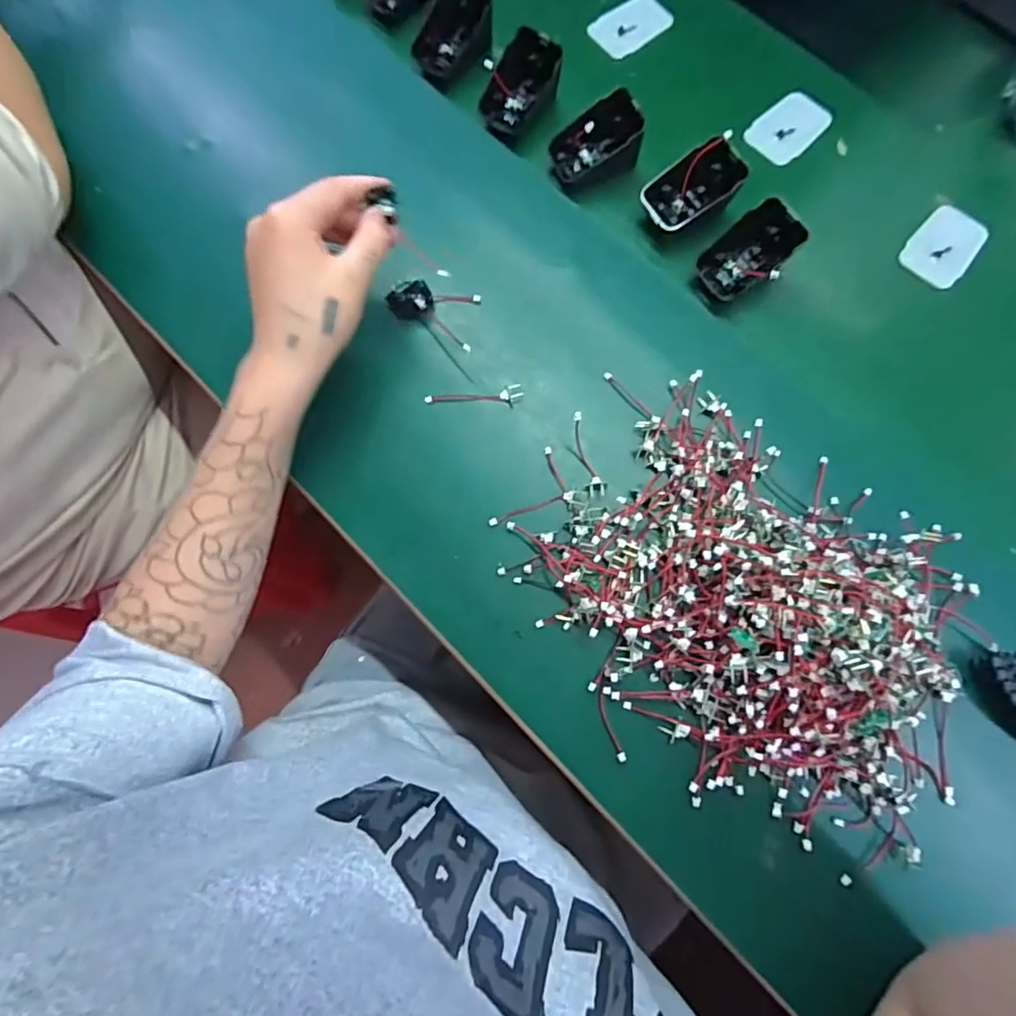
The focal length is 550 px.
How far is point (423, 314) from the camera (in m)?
0.384
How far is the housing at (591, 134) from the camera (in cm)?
41.9
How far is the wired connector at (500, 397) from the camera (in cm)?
38.6
